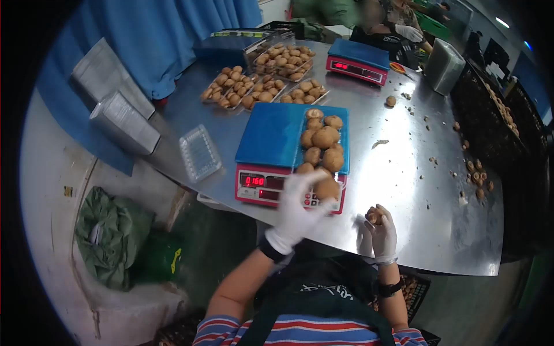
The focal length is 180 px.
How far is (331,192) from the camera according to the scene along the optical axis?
0.958 ft

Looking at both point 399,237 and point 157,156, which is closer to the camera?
point 399,237

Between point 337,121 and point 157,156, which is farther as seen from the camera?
point 157,156

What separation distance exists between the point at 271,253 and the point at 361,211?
0.993 ft

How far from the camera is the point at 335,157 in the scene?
369mm

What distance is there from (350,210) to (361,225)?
2.22 inches

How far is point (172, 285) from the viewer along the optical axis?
0.999 m

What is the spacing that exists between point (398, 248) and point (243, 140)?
54.8cm

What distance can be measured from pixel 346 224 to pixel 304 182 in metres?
0.246

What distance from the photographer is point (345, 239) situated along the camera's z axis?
0.446 meters

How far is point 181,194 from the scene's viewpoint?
4.388 ft

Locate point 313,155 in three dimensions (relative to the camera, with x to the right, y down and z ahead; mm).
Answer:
(51, -45, 388)

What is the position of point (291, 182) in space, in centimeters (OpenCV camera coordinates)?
(0.3, 1.1, 31.3)

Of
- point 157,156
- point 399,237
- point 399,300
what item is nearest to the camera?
point 399,300

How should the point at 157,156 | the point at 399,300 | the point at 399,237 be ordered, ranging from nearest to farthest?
1. the point at 399,300
2. the point at 399,237
3. the point at 157,156

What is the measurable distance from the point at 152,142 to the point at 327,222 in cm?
80.0

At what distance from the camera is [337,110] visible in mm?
480

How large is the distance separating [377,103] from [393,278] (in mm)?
672

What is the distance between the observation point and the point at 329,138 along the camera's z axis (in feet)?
1.287

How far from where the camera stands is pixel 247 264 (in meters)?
0.316

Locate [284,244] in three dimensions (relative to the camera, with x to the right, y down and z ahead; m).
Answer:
(-0.009, 0.122, 0.299)

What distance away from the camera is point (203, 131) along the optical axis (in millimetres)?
624
